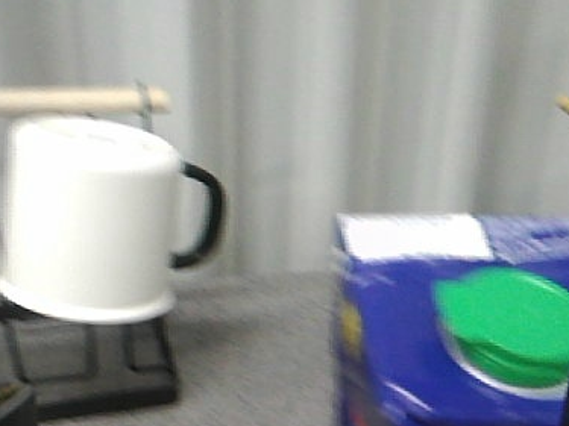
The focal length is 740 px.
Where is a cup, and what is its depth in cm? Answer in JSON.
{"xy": [85, 253], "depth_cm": 37.2}
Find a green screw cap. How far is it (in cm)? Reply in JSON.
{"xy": [518, 325], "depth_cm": 16.5}
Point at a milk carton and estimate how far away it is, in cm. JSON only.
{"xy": [468, 314], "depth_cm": 16.7}
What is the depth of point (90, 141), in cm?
36.2
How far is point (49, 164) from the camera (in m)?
0.359
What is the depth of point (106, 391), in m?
0.448
